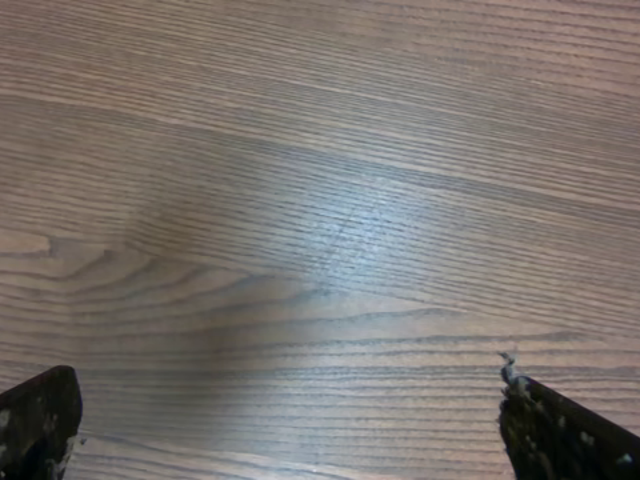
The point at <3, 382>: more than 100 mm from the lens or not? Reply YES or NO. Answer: YES.
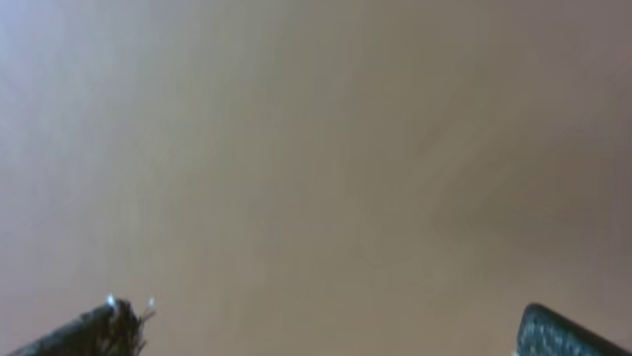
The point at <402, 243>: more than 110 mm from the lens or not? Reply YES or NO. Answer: YES.
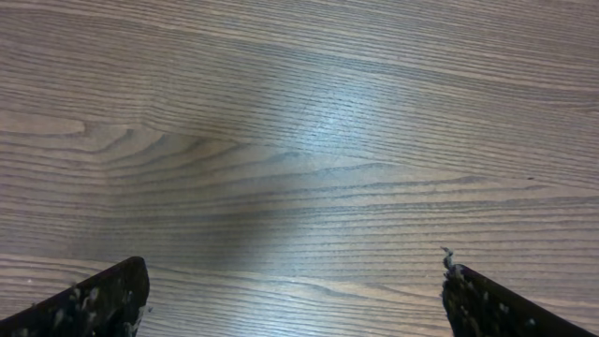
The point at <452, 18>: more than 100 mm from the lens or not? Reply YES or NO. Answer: YES.
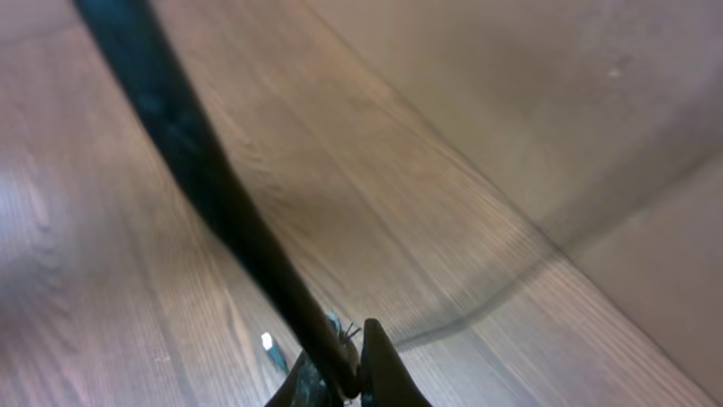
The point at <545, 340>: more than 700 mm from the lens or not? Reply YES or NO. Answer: NO.
